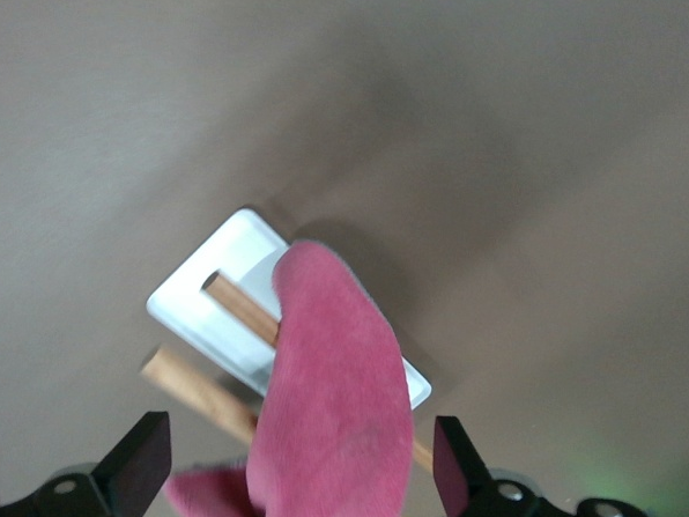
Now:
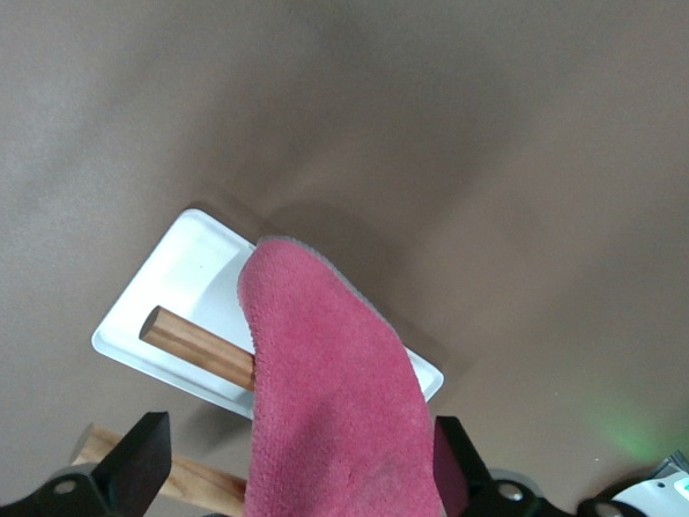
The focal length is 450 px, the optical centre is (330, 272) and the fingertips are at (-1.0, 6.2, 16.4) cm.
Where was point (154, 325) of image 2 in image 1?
[213, 282]
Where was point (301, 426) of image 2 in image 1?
[307, 381]
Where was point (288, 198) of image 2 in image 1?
[323, 212]
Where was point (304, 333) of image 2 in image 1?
[320, 313]
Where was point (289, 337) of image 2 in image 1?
[309, 312]
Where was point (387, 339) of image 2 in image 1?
[385, 333]
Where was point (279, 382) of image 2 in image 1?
[295, 343]
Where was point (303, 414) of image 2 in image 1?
[310, 372]
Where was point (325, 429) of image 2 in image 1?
[324, 389]
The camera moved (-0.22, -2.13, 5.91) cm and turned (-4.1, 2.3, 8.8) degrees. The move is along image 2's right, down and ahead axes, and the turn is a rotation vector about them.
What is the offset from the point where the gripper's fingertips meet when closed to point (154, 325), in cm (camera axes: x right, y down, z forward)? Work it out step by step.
In image 1: (213, 282)
Lens distortion: small
With the camera's turn undone = (213, 282) rotated by (4.1, -2.3, -8.8) degrees = (194, 269)
Parallax in y = 269 − 325 = -56 px
Pixels from centre = 269 − 272 = -3 px
Depth = (focal length × move down − pixels from centre × move ahead) / parallax = (450 × (-2.13) − (-3) × 5.91) / (-56) = (-958.5 − (-17.73)) / (-56) = -940.77 / (-56) = 16.8 cm
Right of the camera = (x − centre x) × depth / focal length = (154 − 330) × 16.8 / 450 = -6.6 cm
Down from the camera = (y − centre y) × depth / focal length = (325 − 272) × 16.8 / 450 = 2.0 cm
Offset = (right, down, depth) − fingertips = (-6.6, 2.0, 16.8) − (-1.0, 6.2, 16.4) = (-5.6, -4.2, 0.4) cm
Between the fingers? no
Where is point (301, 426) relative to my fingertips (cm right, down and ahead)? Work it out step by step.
In image 1: (307, 381)
Lens distortion: small
With the camera's turn undone = (307, 381) rotated by (4.1, -2.3, -8.8) degrees = (304, 351)
Parallax in y = 351 − 426 = -75 px
Pixels from centre = 351 − 272 = 79 px
Depth = (focal length × move down − pixels from centre × move ahead) / parallax = (450 × (-2.13) − 79 × 5.91) / (-75) = (-958.5 − 466.89) / (-75) = -1425.39 / (-75) = 19.0 cm
Right of the camera = (x − centre x) × depth / focal length = (301 − 330) × 19.0 / 450 = -1.2 cm
Down from the camera = (y − centre y) × depth / focal length = (426 − 272) × 19.0 / 450 = 6.5 cm
Offset = (right, down, depth) − fingertips = (-1.2, 6.5, 19.0) − (-1.0, 6.2, 16.4) = (-0.2, 0.3, 2.6) cm
Between the fingers? no
